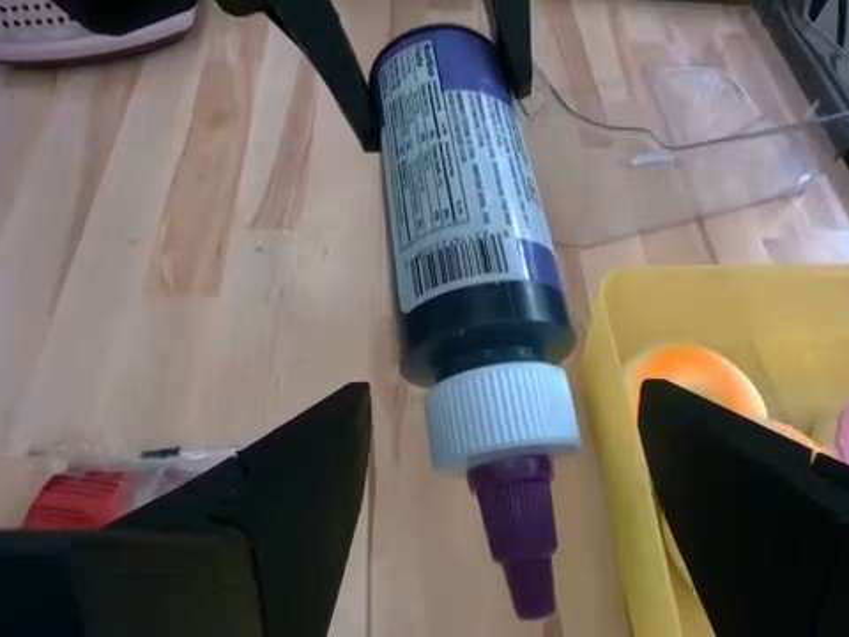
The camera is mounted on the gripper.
Question: Reading the photo as a north-up map, which of the purple-labelled bottle located at [480, 299] or the purple nozzle would you reach first when walking in from its southern edge?
1. the purple-labelled bottle
2. the purple nozzle
Answer: 2

Question: Turn the image a quarter turn counterclockwise. Which of the purple-labelled bottle located at [480, 299] or the purple nozzle would then be further right?
1. the purple nozzle
2. the purple-labelled bottle
Answer: 1

